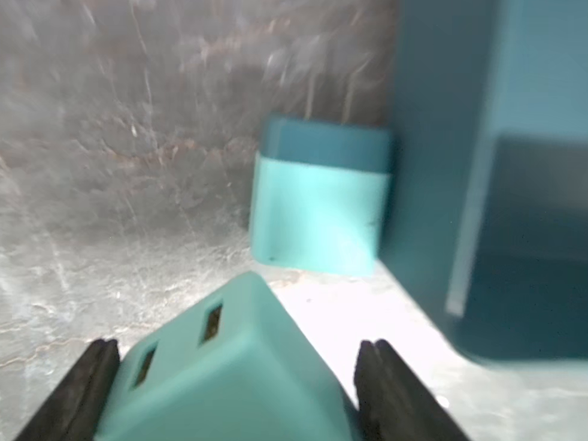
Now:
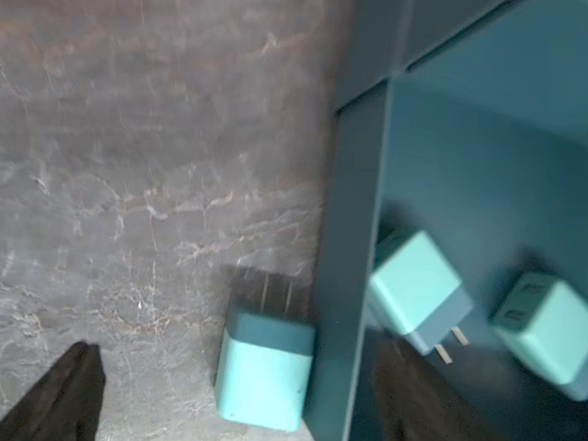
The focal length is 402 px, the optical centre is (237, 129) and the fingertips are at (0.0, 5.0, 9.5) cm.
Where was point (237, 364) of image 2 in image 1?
[277, 194]
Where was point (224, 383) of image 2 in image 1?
[260, 220]
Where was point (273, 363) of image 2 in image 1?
[330, 189]
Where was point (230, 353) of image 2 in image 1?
[267, 182]
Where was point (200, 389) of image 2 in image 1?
[230, 232]
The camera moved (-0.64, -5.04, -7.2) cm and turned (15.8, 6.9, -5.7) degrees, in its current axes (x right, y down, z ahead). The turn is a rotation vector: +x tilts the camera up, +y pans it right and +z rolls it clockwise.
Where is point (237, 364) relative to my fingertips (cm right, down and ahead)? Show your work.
Match in image 1: (277, 194)
Lens distortion: small, but non-square pixels can throw off triangulation
Estimated depth ≈ 18.7 cm
Right of the camera ≈ 0.0 cm
Down from the camera ≈ 10.2 cm
From the fingertips = (right, down, depth) - fingertips = (0.0, 10.2, 18.7) - (0.0, 5.0, 9.5) = (0.0, 5.2, 9.2) cm
Between the fingers? no
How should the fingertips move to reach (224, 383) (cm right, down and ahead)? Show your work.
Match in image 1: (260, 220)
Lens distortion: small, but non-square pixels can throw off triangulation
Estimated depth ≈ 18.7 cm
Right of the camera ≈ -0.6 cm
Down from the camera ≈ 11.0 cm
From the fingertips = (right, down, depth) - fingertips = (-0.6, 11.0, 18.7) - (0.0, 5.0, 9.5) = (-0.6, 6.0, 9.2) cm
Between the fingers? no
